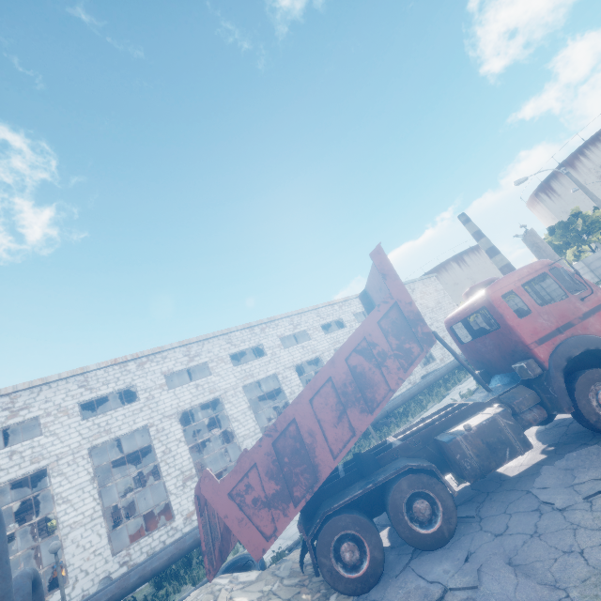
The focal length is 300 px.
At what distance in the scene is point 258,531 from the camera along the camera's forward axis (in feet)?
18.6

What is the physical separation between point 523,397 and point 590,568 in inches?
128

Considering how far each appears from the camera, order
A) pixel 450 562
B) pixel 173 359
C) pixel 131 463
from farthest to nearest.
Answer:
pixel 131 463 → pixel 173 359 → pixel 450 562

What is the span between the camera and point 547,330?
644 cm

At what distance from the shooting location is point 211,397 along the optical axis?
779 inches

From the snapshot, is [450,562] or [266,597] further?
[266,597]

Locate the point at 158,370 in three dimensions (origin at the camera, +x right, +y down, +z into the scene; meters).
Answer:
(-9.11, 4.48, 19.25)

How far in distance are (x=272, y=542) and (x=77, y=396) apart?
16275 millimetres

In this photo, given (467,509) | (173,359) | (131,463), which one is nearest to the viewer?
(467,509)

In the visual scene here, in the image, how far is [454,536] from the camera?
5.70 meters

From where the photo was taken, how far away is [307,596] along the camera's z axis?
598 centimetres

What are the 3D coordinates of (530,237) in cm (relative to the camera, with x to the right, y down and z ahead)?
(649, -179, 850)

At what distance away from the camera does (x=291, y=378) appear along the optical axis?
2314 cm

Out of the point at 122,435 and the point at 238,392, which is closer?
the point at 122,435

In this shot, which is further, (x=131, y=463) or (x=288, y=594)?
(x=131, y=463)

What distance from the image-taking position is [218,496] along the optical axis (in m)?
5.91

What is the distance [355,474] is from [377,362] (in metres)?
2.50

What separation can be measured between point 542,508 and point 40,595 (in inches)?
622

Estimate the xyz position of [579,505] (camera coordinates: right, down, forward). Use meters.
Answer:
(4.46, 3.28, 4.80)

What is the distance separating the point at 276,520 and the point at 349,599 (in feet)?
6.05

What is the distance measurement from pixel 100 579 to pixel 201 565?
6131 mm

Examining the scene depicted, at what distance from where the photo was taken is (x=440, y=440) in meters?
6.14

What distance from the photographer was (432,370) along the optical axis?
30.8 m
